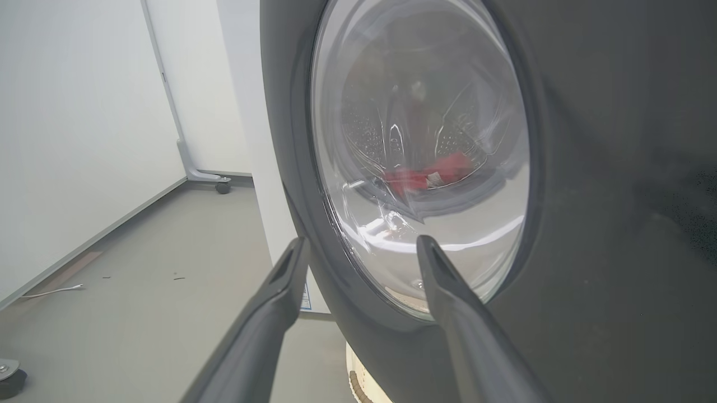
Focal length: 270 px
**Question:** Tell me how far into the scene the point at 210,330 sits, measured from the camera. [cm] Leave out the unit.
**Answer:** 49.1

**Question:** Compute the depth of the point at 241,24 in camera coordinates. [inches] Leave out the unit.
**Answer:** 13.4

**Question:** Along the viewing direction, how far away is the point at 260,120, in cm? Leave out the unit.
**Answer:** 39.4

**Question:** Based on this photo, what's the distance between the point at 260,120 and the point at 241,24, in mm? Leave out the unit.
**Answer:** 118

